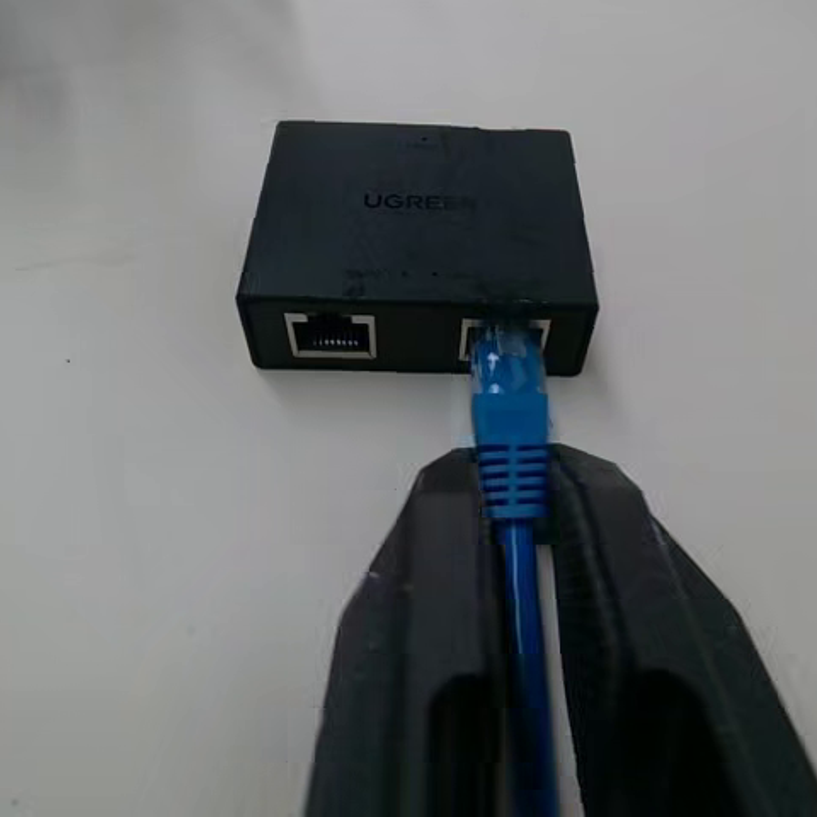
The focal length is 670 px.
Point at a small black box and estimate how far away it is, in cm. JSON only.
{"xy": [416, 237], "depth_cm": 10.8}
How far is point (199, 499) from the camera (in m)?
0.10
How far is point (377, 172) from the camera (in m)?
0.12
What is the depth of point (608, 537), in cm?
7.1
